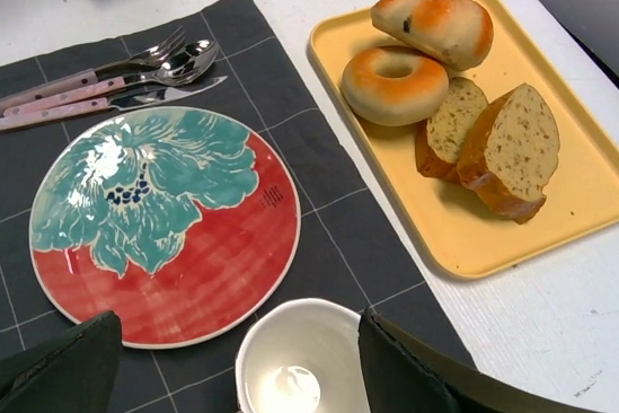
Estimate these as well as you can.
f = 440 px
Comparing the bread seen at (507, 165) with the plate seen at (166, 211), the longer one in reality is the plate.
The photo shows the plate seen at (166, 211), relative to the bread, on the left.
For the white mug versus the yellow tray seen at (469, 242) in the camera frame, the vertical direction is down.
